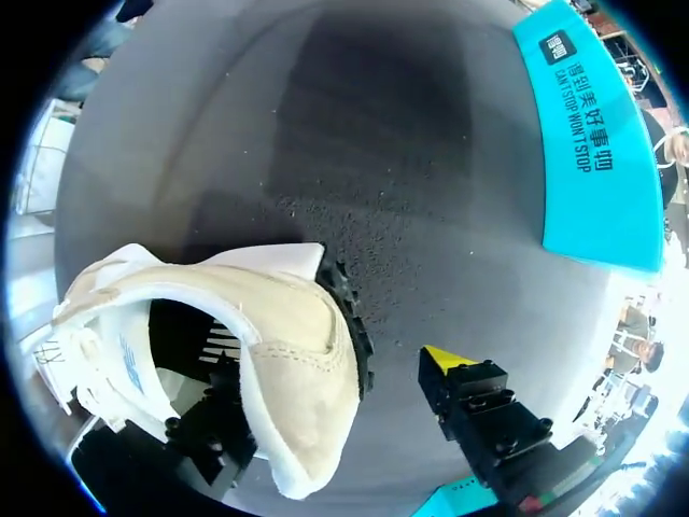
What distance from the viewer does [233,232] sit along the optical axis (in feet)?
0.43

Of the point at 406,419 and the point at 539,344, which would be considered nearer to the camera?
the point at 406,419

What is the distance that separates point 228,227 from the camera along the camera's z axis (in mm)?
132

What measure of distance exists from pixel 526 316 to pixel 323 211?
225 mm

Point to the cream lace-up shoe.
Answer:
(290, 357)

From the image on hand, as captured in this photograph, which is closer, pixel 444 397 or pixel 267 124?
pixel 444 397

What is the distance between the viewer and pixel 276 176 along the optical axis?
133 millimetres

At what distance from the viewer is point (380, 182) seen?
14.5 cm

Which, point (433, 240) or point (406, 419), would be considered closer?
point (433, 240)

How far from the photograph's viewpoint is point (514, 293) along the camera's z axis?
0.590 feet

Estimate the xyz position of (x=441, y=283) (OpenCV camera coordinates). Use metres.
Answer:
(0.062, 0.014, 0.163)

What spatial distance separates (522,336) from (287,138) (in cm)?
28.6

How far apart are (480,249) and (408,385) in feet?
0.42

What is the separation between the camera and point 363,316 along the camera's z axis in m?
0.16

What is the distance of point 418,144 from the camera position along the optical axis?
0.476 feet

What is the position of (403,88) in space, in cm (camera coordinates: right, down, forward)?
(3.4, -13.8, 13.6)

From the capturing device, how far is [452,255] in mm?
162

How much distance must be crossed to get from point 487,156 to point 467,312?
0.442 ft
